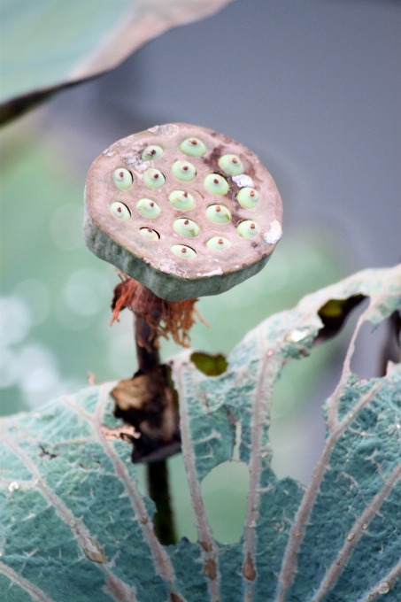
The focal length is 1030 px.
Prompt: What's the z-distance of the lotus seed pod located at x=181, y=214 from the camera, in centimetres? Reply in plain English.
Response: The range from the camera to the lotus seed pod located at x=181, y=214 is 51.3 cm.

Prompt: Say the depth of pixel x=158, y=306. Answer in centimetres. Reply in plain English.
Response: From the lens, pixel x=158, y=306 is about 54.6 cm away.

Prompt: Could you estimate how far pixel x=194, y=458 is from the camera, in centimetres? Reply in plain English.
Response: Pixel x=194, y=458 is at a depth of 57.6 cm.

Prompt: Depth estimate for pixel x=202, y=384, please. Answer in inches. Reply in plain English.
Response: The distance between the lens and pixel x=202, y=384 is 23.3 in.

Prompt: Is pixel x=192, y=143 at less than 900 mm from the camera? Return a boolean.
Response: True

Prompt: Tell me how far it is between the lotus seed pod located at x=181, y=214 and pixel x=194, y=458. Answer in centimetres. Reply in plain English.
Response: Between the lotus seed pod located at x=181, y=214 and pixel x=194, y=458, the distance is 14.5 cm.

